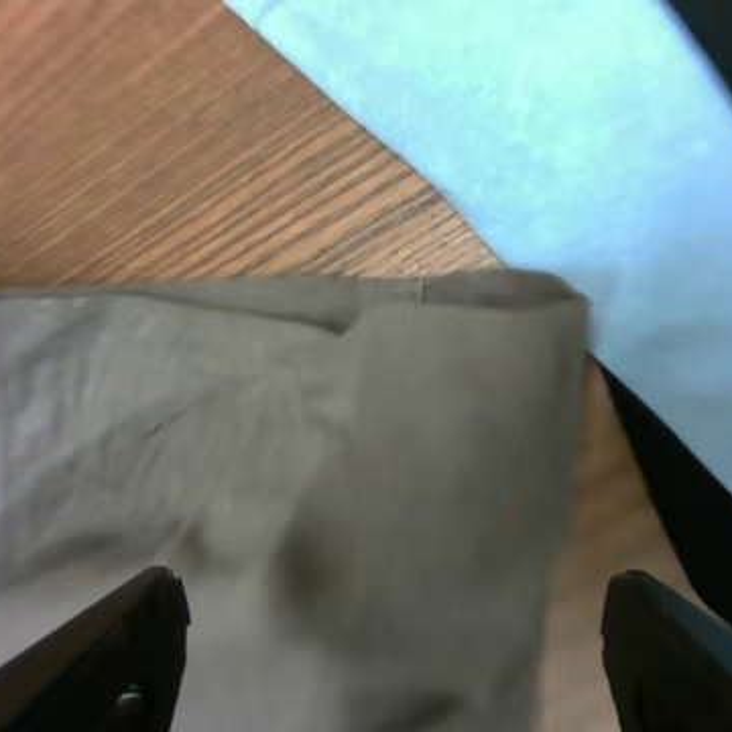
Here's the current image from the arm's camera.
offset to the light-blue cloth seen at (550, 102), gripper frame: Right 1.5 in, then up 2.4 in, then forward 4.0 in
